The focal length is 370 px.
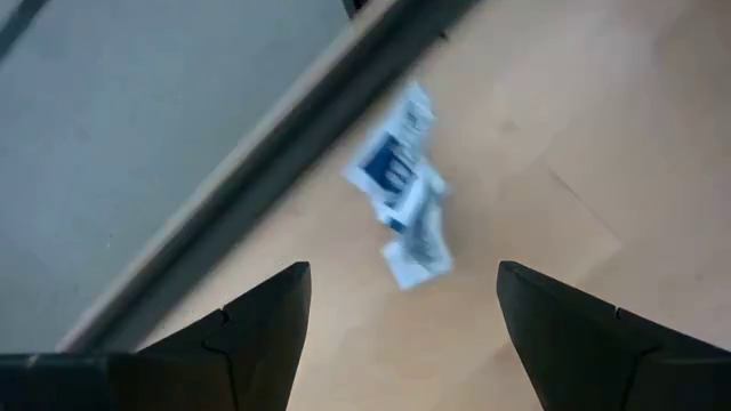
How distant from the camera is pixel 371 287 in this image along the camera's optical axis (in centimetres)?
15.9

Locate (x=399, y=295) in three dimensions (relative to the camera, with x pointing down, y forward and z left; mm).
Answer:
(36, 157, -13)

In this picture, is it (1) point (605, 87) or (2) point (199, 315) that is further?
(2) point (199, 315)

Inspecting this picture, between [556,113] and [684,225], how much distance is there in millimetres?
64

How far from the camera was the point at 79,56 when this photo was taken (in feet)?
2.35

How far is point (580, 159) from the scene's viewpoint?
142 millimetres

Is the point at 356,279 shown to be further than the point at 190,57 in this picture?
No

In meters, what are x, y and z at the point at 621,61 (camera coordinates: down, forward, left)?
(-0.055, 0.136, -0.095)

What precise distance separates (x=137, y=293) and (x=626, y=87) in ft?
0.72

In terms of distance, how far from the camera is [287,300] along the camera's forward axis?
3.28 inches

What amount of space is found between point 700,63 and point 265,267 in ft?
0.62

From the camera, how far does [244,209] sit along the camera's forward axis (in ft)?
0.52

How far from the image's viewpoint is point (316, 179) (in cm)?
16.3

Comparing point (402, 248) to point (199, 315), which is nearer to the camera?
point (402, 248)

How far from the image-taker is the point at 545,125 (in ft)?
0.47

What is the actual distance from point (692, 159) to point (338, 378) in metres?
0.17

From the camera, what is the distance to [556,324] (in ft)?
0.25

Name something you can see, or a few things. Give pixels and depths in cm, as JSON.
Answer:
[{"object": "stray packet", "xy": [406, 188], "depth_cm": 14.4}]
